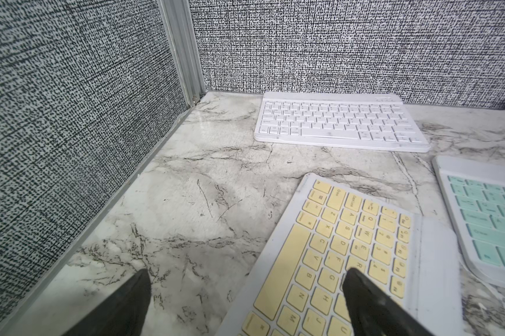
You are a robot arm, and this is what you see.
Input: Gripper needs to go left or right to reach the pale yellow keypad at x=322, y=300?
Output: Right.
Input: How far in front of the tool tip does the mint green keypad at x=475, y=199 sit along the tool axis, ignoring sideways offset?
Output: 0.111 m.
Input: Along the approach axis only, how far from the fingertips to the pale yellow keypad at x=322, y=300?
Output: 0.034 m.
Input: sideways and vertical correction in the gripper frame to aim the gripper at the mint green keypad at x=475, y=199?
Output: Right by 0.251 m and down by 0.036 m.
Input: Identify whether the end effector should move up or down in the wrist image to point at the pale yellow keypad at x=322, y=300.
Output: Down.
